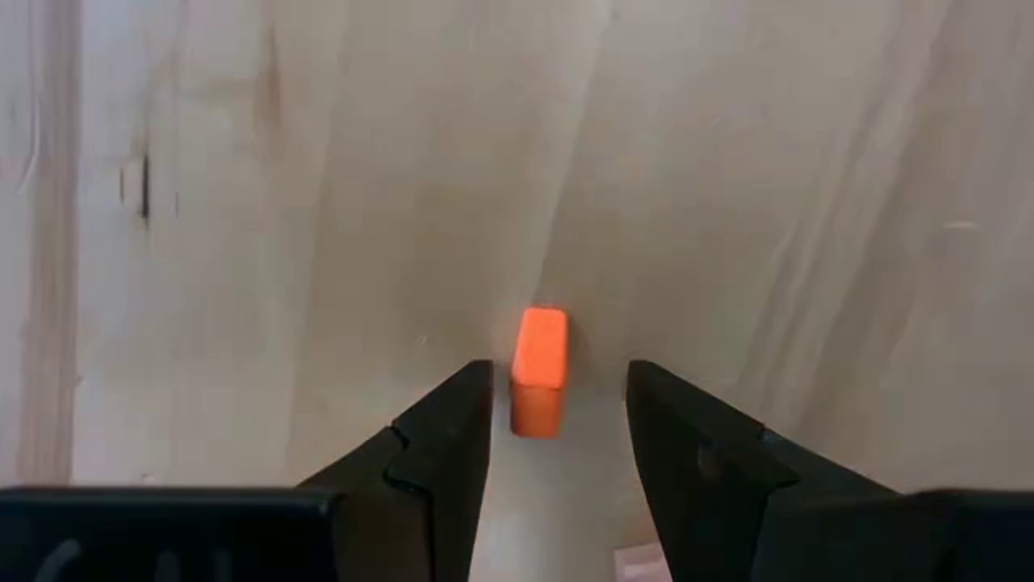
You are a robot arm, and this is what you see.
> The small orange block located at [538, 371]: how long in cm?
2.5
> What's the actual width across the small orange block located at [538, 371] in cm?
1.1
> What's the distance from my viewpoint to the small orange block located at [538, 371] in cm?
9.9
